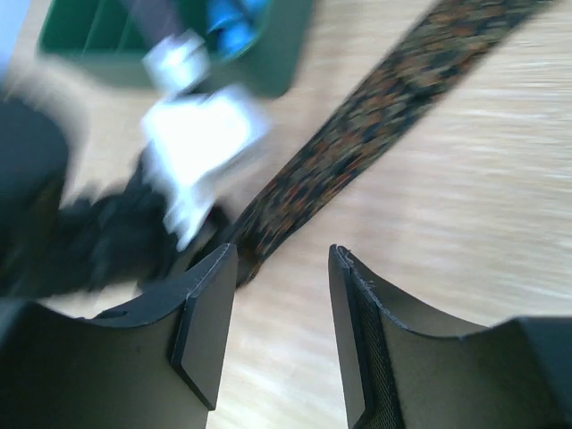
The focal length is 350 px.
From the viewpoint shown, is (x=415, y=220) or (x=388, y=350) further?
(x=415, y=220)

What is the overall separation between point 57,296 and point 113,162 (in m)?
0.298

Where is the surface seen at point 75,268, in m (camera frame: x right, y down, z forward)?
(-0.107, 0.027, 0.175)

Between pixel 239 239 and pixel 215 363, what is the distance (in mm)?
198

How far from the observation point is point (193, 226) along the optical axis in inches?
7.60

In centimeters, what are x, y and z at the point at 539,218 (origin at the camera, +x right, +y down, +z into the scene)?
(17.2, 0.3, 23.7)

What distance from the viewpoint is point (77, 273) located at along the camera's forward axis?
176 millimetres

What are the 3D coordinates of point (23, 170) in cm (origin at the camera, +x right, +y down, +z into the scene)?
(-8.4, -1.4, 11.0)

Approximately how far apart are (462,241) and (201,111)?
0.661 feet

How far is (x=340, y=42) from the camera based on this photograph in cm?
33.1

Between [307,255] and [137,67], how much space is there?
23.2 cm

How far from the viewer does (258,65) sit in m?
0.290

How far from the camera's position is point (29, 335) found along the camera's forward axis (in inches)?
1.43

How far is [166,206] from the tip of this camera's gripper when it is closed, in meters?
0.090

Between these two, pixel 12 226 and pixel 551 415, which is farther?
pixel 12 226

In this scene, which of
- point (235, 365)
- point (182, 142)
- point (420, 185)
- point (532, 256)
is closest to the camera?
point (182, 142)

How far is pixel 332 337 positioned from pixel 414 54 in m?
0.242

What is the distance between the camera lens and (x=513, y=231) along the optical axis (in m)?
0.242

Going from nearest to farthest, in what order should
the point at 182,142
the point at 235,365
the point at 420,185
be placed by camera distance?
1. the point at 182,142
2. the point at 420,185
3. the point at 235,365

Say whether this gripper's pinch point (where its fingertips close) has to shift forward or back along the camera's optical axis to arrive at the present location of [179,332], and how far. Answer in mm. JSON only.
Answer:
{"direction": "back", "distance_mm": 75}

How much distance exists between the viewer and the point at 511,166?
0.250m

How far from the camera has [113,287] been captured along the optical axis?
0.196m

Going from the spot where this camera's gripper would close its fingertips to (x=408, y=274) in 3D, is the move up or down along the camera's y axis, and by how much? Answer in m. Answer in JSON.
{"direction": "down", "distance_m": 0.028}

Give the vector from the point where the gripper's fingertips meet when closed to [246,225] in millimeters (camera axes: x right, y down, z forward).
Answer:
(-34, -8, 160)

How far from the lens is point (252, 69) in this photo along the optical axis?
289mm

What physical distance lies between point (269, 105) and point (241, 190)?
0.090 metres

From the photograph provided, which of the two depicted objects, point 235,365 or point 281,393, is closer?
point 281,393
